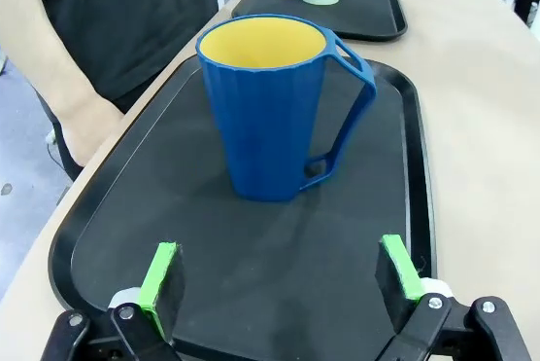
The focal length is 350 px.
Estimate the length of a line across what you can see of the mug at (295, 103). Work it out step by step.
Physical size ~ 12.7 cm
Opposite edges: (269, 14), (318, 182)
Size in pixels = sqrt((318 - 269)**2 + (182 - 14)**2) = 175 px
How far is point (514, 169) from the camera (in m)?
0.282
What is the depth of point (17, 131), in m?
1.621
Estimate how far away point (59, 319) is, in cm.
8.2
